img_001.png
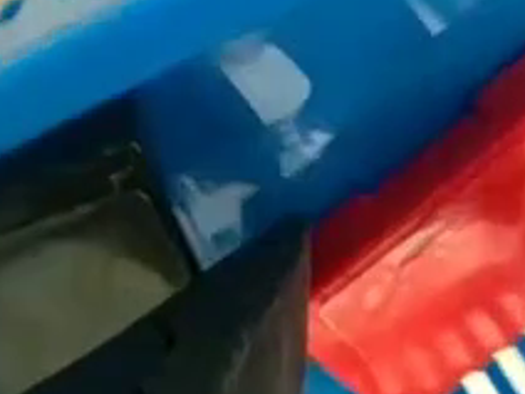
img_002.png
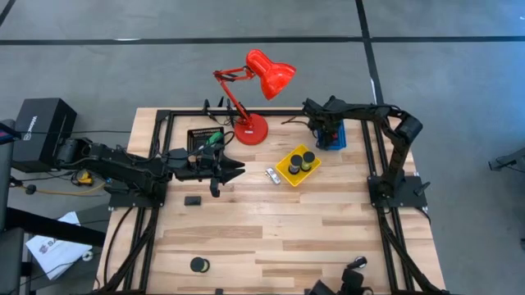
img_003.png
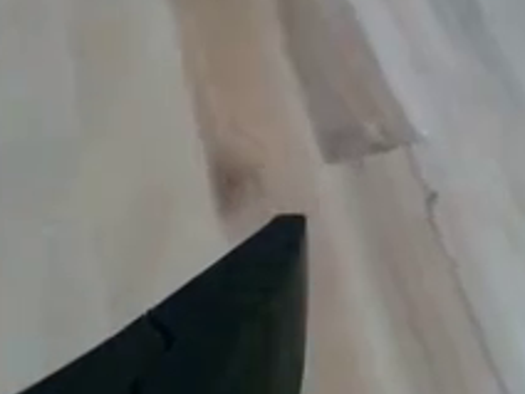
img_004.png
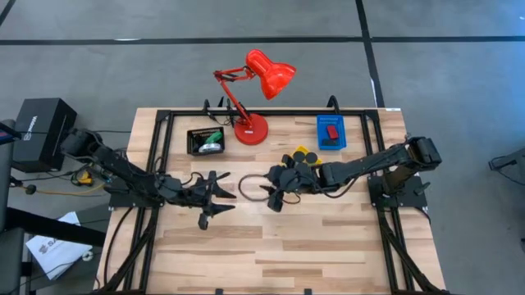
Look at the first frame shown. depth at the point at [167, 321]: 3.0 in
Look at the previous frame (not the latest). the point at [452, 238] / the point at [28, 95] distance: 7.1 in
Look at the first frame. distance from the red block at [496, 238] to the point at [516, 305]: 0.6 in
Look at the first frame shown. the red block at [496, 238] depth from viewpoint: 4.6 in
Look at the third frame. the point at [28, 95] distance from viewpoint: 13.4 in
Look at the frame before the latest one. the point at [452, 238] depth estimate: 11.4 in
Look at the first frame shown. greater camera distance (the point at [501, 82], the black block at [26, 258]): The point at [501, 82]
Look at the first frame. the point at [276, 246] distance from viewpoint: 3.8 in
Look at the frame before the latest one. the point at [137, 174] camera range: 12.5 in
